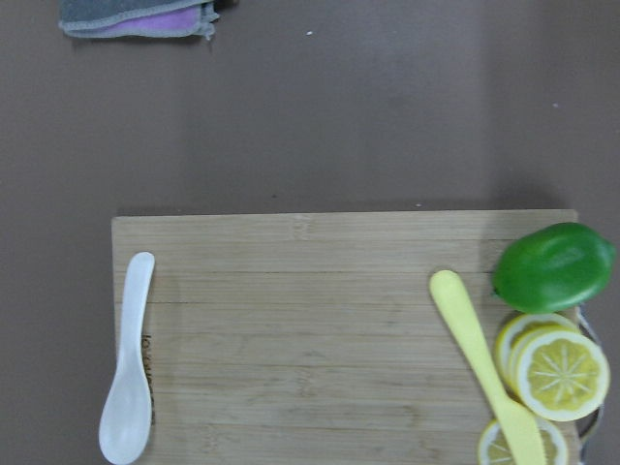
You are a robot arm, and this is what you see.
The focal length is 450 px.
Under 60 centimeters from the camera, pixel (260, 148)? yes
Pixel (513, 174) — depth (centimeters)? ~31.8 centimeters
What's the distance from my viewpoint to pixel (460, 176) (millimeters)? ~322 millimeters
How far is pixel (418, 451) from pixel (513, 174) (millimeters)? ~208 millimeters
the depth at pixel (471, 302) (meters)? ~0.307 meters
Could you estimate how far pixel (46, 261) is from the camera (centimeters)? ~35.8 centimeters
